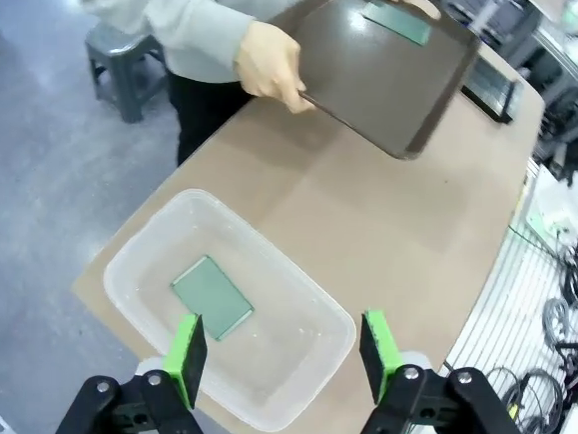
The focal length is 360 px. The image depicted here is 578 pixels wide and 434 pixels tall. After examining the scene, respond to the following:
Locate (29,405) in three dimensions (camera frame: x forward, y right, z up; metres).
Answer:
(1.084, -1.093, -0.802)

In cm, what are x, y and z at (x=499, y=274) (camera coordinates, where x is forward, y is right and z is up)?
(83.0, 55.5, -15.2)

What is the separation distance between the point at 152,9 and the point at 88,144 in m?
1.329

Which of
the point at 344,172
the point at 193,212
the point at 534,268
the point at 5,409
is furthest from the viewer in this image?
the point at 5,409

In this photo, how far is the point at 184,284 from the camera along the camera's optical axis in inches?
21.84

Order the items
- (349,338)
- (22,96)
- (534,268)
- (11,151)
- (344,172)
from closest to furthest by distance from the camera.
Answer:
(349,338) → (344,172) → (534,268) → (11,151) → (22,96)

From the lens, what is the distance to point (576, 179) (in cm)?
78.1

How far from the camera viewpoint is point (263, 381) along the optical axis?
0.533 m

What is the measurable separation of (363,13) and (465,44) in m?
0.203

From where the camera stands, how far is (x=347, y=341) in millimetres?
484

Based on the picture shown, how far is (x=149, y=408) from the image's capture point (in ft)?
0.288

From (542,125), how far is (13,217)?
2956 millimetres

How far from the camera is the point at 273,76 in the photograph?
0.413 meters

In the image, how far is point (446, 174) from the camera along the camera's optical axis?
0.720m

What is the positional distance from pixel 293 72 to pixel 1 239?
159.1 centimetres

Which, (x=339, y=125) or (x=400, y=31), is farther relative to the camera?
(x=339, y=125)

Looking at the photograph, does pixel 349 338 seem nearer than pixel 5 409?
Yes

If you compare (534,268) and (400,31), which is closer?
(400,31)

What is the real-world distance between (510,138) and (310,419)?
0.809 m

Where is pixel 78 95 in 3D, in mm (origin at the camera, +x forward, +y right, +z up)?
(1559, -1082, 623)

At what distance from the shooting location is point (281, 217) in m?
0.622

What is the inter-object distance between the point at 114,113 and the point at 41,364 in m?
1.206

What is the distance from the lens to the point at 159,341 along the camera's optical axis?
1.441 ft
